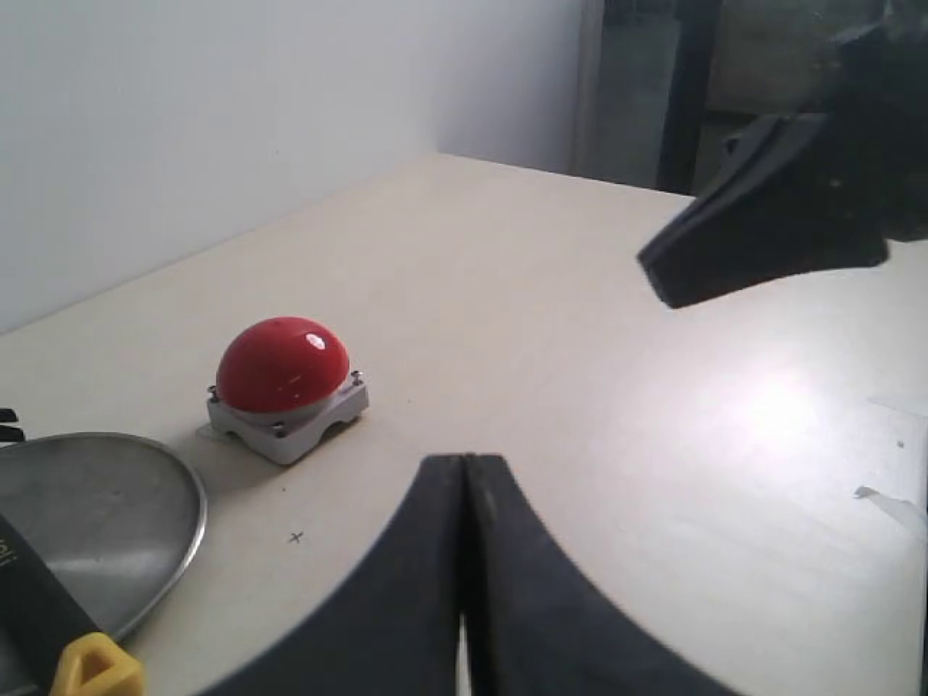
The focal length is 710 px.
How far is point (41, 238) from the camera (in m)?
0.642
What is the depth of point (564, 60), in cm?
144.4
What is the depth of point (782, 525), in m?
0.432
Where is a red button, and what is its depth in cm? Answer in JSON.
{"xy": [284, 363], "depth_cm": 48.0}
